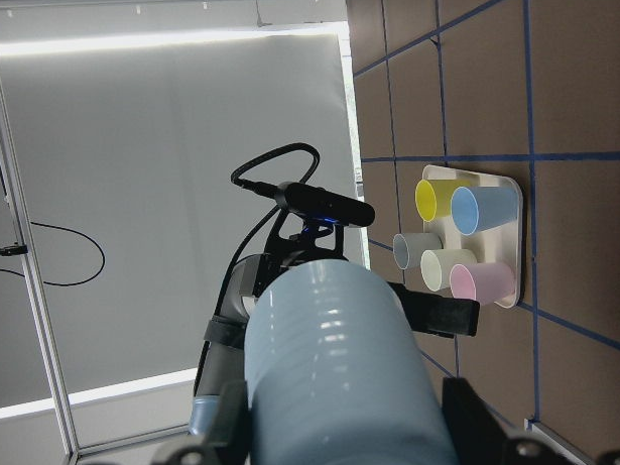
| pixel x=467, y=79 depth value | 0.81 m. |
| distance between pixel x=297, y=34 and pixel x=77, y=184 | 1.17 m. |
| pixel x=297, y=34 or pixel x=411, y=271 farther away | Pixel x=297, y=34. |
